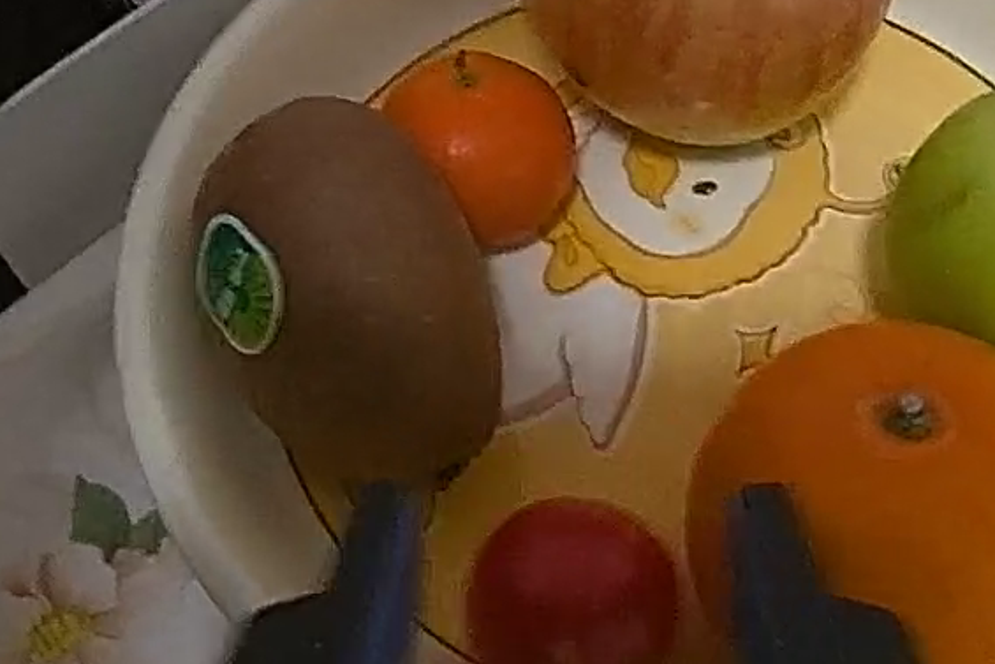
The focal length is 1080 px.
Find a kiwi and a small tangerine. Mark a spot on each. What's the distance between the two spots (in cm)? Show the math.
Kiwi: at (361, 303), depth ~ 15.0 cm
Small tangerine: at (481, 134), depth ~ 18.1 cm
Offset in the image plane ~ 3.0 cm
Depth offset = 18.1 - 15.0 = 3.1 cm
Straight-line distance = sqrt(offset in the image plane**2 + depth offset**2) = sqrt(3.0**2 + 3.1**2) = 4.3 cm
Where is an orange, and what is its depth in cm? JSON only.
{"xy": [916, 486], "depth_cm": 12.3}
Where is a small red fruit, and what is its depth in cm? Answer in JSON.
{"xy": [573, 592], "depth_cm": 13.7}
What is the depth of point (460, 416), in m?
0.16
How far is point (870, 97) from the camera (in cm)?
22.1
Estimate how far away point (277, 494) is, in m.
0.16
